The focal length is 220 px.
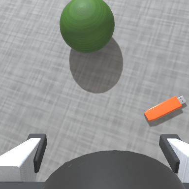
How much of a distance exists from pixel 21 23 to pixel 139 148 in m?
0.232

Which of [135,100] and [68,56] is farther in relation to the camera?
[68,56]

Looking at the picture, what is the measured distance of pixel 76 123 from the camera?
25.0 centimetres

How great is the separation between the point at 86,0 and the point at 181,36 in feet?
0.401

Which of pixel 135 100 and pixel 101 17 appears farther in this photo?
pixel 135 100

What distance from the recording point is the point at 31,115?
10.32 inches

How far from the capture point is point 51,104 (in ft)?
0.862

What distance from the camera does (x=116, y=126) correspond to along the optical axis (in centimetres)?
24.3

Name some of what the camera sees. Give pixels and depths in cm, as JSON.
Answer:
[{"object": "ball", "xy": [86, 25], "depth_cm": 22.4}, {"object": "plug", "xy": [164, 108], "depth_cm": 23.5}]

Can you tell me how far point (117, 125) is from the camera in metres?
0.243

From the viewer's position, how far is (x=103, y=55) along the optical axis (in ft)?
0.898

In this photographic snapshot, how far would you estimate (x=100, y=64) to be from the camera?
0.270m

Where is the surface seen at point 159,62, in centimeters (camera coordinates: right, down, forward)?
(7.5, -3.8, 26.0)

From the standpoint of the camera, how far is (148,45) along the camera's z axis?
0.269 m

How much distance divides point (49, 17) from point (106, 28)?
0.113 meters

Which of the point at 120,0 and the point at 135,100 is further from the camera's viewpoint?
the point at 120,0

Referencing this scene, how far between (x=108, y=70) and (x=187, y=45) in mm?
97

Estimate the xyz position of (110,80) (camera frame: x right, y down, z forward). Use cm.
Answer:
(1.9, -1.7, 26.2)
